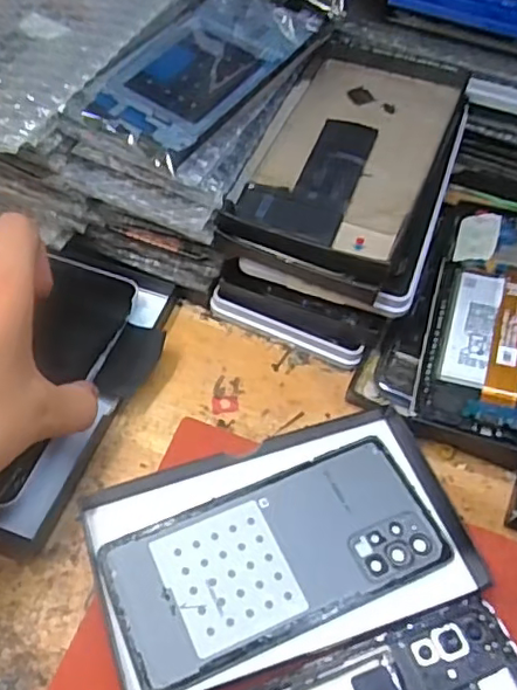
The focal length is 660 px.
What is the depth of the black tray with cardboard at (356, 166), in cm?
39.9
